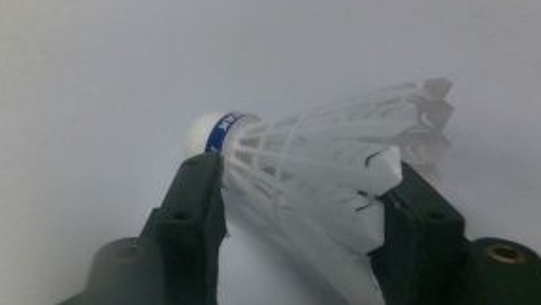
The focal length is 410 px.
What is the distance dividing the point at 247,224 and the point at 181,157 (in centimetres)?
3.8

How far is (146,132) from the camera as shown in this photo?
0.526 ft

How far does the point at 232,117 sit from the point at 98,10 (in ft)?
0.444

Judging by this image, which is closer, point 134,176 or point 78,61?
point 134,176

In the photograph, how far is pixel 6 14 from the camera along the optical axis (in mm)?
210

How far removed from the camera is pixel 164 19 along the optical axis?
0.664 feet

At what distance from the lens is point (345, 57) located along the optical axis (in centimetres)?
18.2

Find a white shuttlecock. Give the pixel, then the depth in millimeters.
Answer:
(327,177), 86 millimeters

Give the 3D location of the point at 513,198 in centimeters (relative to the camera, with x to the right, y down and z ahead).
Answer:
(8.1, 1.5, 13.9)

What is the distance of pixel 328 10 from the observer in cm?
20.1

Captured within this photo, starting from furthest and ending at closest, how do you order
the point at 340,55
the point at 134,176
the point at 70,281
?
the point at 340,55 > the point at 134,176 > the point at 70,281

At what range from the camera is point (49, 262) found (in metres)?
0.130

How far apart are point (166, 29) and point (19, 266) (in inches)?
4.84

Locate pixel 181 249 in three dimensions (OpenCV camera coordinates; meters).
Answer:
(-0.016, 0.017, 0.072)

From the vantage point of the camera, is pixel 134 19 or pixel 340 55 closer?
pixel 340 55

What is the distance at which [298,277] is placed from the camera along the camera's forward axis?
0.125m

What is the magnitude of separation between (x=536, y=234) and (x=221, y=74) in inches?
5.12

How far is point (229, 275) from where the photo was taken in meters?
0.126
